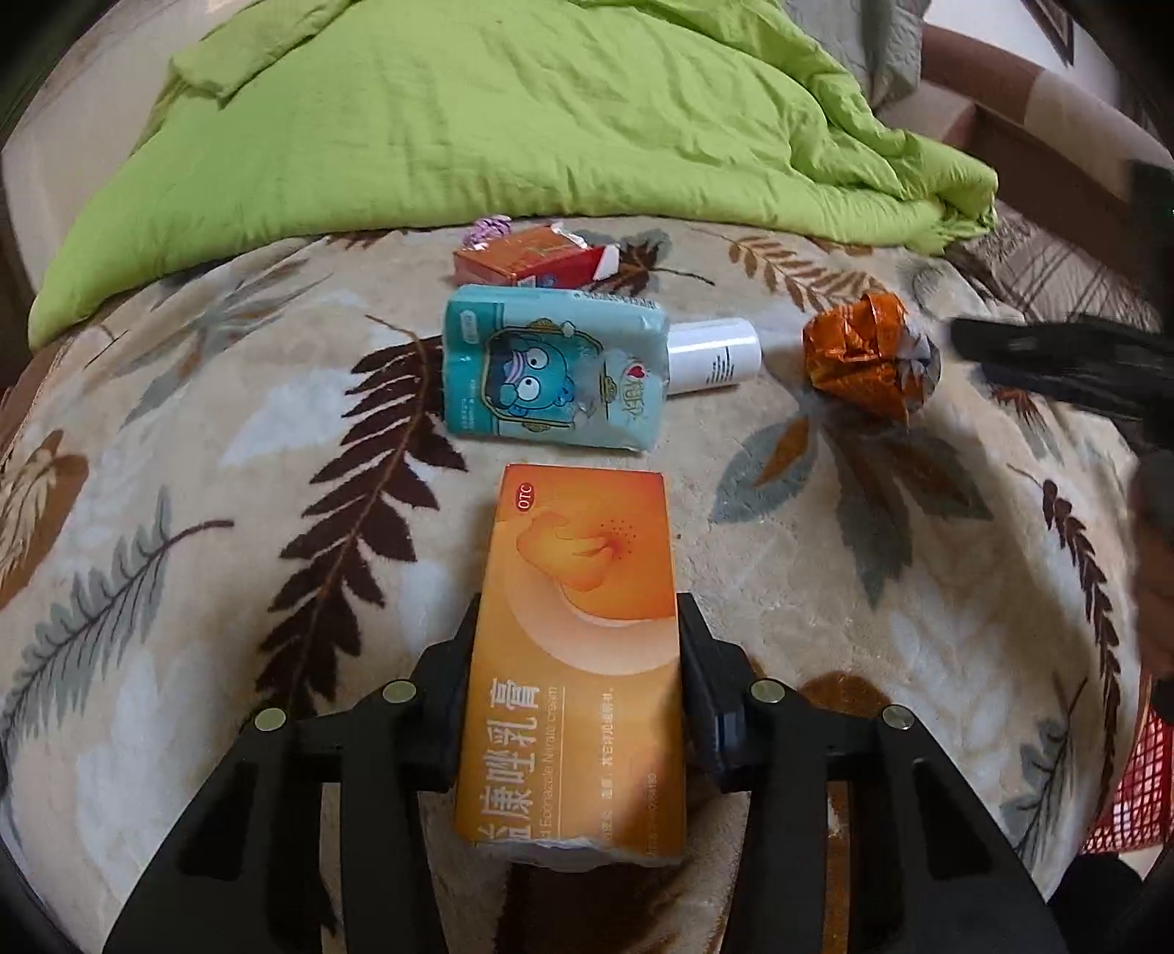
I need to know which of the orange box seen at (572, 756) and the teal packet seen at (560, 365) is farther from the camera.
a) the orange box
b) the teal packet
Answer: b
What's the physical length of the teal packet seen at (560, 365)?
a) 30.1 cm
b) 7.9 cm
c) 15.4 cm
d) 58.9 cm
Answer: b
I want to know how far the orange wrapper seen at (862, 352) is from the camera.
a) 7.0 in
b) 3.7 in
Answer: a
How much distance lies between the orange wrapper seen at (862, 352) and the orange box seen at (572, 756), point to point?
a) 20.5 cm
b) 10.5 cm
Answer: a
